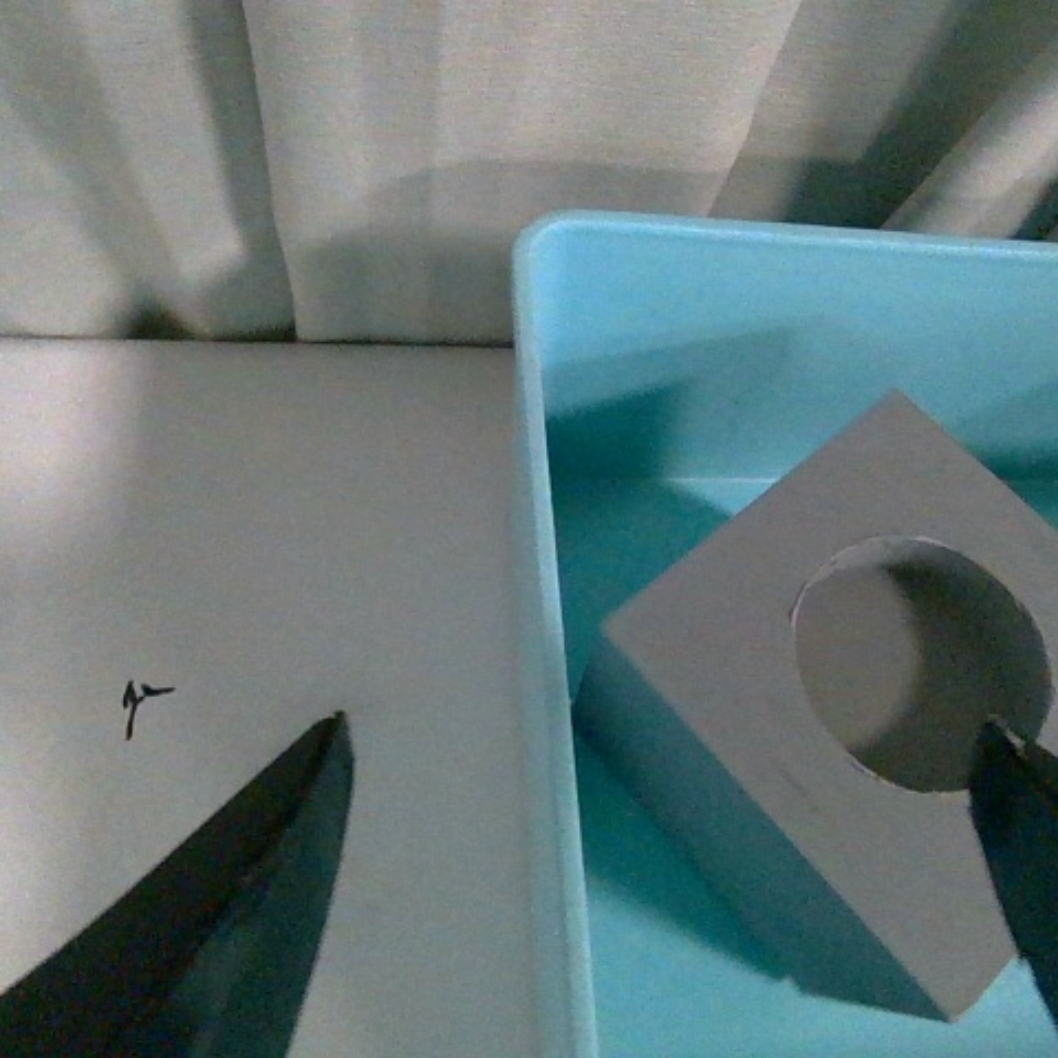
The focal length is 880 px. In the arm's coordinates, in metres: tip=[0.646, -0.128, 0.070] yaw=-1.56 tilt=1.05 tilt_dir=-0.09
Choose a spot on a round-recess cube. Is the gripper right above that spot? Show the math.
Round-recess cube: at (920, 726)
Spot straight below the gripper: (576, 803)
Offset right in the picture ≈ 0.072 m
Offset up in the picture ≈ 0.022 m
Picture right, in the arm's axes = (cos(yaw), sin(yaw)) = (cos(-1.56), sin(-1.56)) = (0.011, -1.000)
Picture up, in the arm's axes = (-sin(yaw), cos(yaw)) = (1.000, 0.011)
Move = offset right × picture right + offset up × picture up = 0.072 × (0.011, -1.000) + 0.022 × (1.000, 0.011) = (0.023, -0.072) m
Target = tip + move = (0.646, -0.128) + (0.023, -0.072) = (0.669, -0.200) m
Distance to move = √(0.023² + (-0.072)²) = 0.076 m
Lined up (within 0.02 m)? 0.076 ≥ 0.02, so no
